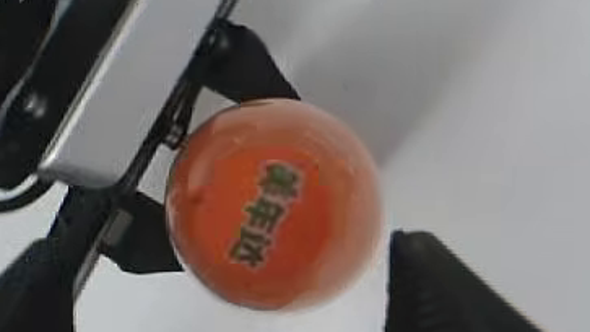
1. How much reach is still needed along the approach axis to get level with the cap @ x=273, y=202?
4.3 cm
